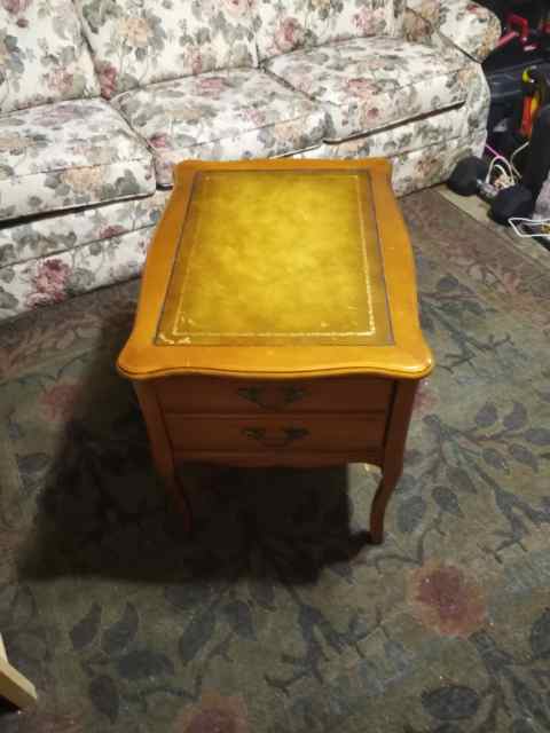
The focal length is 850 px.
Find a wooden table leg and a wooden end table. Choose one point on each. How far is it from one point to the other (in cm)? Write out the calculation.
Wooden table leg: pixel (392, 455), depth ≈ 161.7 cm
Wooden end table: pixel (280, 321), depth ≈ 155.3 cm
Offset in the image plane ≈ 32.9 cm
Depth offset = 161.7 − 155.3 = 6.4 cm
Total distance = √(offset in the image plane² + depth offset²) = √(32.9² + 6.4²) = 33.5 cm
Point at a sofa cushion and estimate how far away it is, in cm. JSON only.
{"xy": [220, 119], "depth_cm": 235.9}
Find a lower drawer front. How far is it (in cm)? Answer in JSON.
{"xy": [275, 433], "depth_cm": 159.8}
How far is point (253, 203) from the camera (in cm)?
182.1
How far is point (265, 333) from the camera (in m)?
1.530
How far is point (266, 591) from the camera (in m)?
1.779
